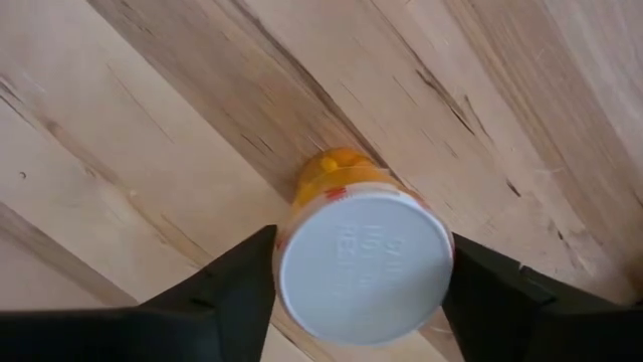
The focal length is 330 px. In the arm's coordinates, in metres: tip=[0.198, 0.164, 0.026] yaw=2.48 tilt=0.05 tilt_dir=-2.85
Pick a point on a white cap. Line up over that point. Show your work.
White cap: at (365, 267)
Spot straight below the gripper: (359, 237)
Error right in the picture ≈ -0.002 m
Error up in the picture ≈ 0.006 m, ignoring height (the point only appears below the landing spot because of the viewpoint)
Picture right, in the arm's axes = (cos(yaw), sin(yaw)) = (cos(2.48), sin(2.48)) = (-0.789, 0.614)
Picture up, in the arm's axes = (-sin(yaw), cos(yaw)) = (-0.614, -0.789)
Move = error right * picture right + error up * picture up = -0.002 * (-0.789, 0.614) + 0.006 * (-0.614, -0.789) = (-0.002, -0.006) m
Target = tip + move = (0.198, 0.164) + (-0.002, -0.006) = (0.196, 0.158) m
Distance to move = sqrt((-0.002)^2 + (-0.006)^2) = 0.006 m
Lined up to begin with (within 0.02 m)? 0.006 < 0.02, so yes
